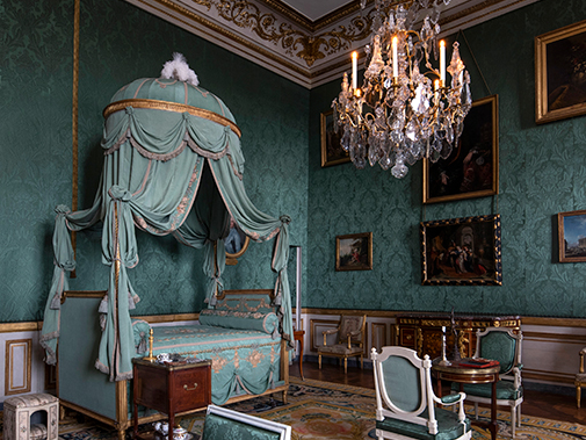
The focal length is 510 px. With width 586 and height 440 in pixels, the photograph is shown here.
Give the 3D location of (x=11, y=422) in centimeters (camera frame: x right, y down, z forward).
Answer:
(-247, 177, 437)

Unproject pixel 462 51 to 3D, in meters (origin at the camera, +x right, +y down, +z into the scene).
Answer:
(2.77, -2.76, 8.34)

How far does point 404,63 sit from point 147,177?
281 cm

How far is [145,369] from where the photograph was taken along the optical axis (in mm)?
4658

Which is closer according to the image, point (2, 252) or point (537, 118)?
point (2, 252)

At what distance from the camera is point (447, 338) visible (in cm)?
730

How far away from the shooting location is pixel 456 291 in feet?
26.3

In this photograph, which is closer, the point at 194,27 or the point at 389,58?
the point at 389,58

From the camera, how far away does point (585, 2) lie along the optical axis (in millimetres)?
7097

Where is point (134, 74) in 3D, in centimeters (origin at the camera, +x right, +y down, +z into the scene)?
(-238, -217, 752)

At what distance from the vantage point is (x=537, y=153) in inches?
292

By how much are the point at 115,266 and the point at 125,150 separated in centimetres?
122

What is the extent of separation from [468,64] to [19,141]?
266 inches

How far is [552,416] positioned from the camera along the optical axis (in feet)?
18.8

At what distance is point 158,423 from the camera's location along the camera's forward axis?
4.63 meters

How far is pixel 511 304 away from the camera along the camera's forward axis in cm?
744

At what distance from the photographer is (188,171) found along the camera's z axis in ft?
17.9

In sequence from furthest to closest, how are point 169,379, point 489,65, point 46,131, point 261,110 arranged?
point 261,110
point 489,65
point 46,131
point 169,379

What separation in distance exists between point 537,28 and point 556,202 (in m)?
2.61

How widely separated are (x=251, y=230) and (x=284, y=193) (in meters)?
3.93

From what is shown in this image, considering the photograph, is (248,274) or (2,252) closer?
(2,252)

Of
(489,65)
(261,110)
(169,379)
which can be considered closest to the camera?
(169,379)

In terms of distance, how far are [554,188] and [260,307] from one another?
4.45m
